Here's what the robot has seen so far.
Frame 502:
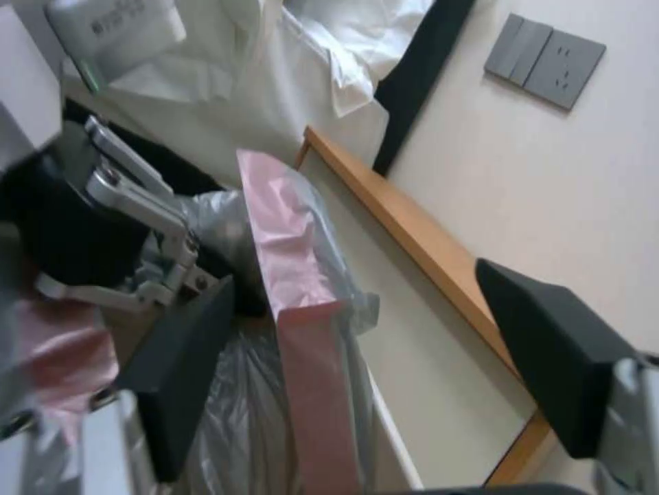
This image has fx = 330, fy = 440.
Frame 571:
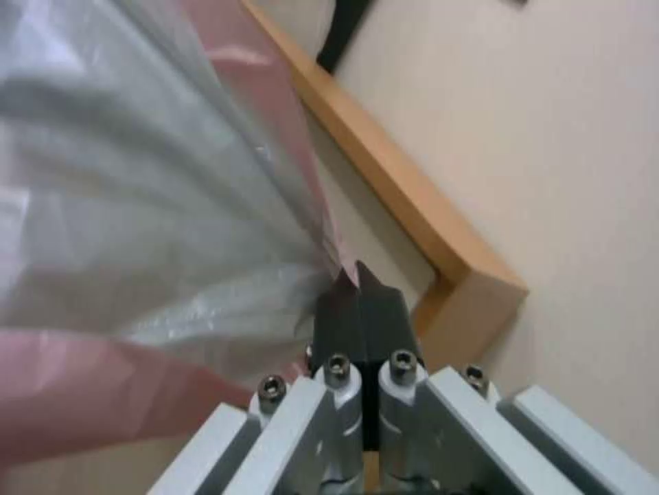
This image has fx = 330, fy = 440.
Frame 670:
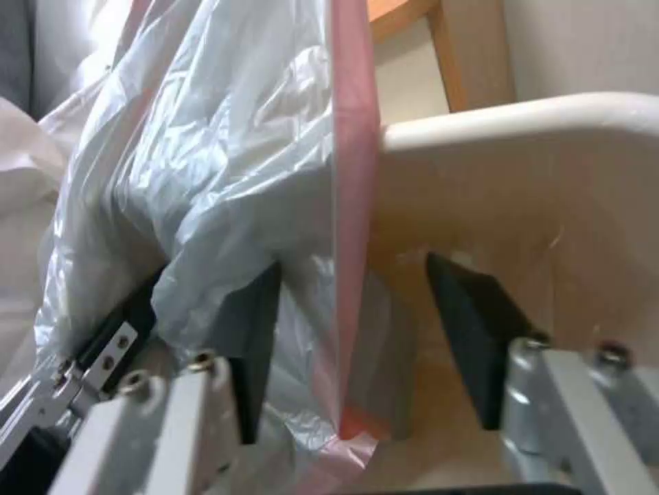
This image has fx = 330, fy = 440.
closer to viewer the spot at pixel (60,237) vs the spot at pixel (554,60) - The spot at pixel (60,237).
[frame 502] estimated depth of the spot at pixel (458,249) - 57 centimeters.
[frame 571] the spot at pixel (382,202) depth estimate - 23 centimeters.
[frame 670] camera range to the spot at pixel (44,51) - 54 centimeters.
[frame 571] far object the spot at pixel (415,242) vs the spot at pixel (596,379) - The spot at pixel (596,379).
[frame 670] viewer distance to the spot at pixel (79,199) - 15 centimeters.
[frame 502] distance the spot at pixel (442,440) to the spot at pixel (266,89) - 41 centimeters.
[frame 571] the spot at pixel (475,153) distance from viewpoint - 53 centimeters.
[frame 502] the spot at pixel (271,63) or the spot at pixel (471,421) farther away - The spot at pixel (271,63).
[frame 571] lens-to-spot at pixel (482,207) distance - 52 centimeters.
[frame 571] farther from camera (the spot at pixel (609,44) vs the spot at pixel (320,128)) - The spot at pixel (609,44).
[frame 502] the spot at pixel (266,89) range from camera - 50 centimeters.
